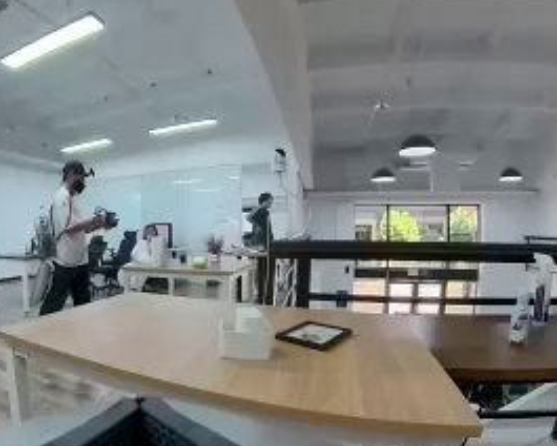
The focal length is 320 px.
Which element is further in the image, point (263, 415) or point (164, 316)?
point (164, 316)

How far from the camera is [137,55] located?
400.8cm

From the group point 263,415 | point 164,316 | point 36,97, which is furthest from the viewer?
point 36,97

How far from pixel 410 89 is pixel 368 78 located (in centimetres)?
80.5

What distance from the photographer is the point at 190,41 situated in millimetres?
3971

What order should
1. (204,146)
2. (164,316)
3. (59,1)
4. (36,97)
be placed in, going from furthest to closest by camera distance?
(204,146)
(36,97)
(59,1)
(164,316)

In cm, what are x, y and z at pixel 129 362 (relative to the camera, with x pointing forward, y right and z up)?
(60.6, -31.0, -31.3)

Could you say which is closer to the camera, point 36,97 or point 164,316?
point 164,316

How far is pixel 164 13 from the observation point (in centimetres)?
329.6

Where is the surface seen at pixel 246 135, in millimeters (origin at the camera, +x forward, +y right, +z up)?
(6052, -536, 1642)

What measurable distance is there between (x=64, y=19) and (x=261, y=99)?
373.6cm

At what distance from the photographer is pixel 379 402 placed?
22.19 inches

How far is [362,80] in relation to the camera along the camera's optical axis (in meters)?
5.167

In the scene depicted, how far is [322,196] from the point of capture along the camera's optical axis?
6.874 meters

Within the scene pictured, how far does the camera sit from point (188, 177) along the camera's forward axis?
19.666 ft

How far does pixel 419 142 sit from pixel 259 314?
4.422 metres

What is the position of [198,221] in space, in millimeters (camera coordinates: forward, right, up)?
(5905, -1466, 31)

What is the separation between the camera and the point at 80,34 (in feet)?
6.996

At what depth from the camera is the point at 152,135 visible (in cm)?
603.0

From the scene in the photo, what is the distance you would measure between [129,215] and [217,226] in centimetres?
180.5

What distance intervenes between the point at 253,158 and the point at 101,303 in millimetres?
5174

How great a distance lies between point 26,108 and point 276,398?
6.505 m

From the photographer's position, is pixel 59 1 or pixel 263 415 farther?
pixel 59 1
